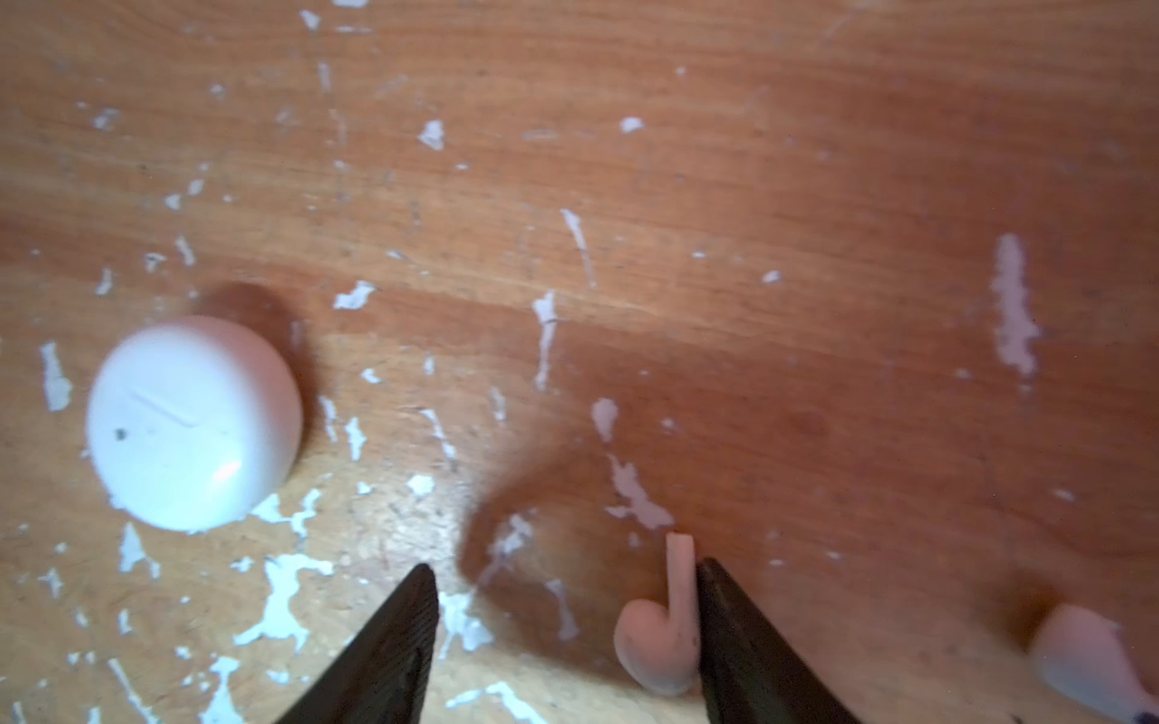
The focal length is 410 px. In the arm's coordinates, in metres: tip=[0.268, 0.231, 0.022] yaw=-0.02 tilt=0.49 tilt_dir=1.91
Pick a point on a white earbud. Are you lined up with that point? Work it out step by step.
White earbud: at (658, 635)
Going straight down, the gripper lands at: (566, 563)
Gap right in the image ≈ 0.022 m
Gap up in the image ≈ -0.011 m
Image right, in the arm's axes = (cos(yaw), sin(yaw)) = (cos(-0.02), sin(-0.02)) = (1.000, -0.020)
Image up, in the arm's axes = (-sin(yaw), cos(yaw)) = (0.020, 1.000)
Move = gap right × image right + gap up × image up = 0.022 × (1.000, -0.020) + (-0.011) × (0.020, 1.000) = (0.022, -0.011) m
Goal = tip + move = (0.268, 0.231) + (0.022, -0.011) = (0.290, 0.220) m
Distance to move = √(0.022² + (-0.011)²) = 0.025 m
Lined up (within 0.02 m)? 0.025 ≥ 0.02, so no
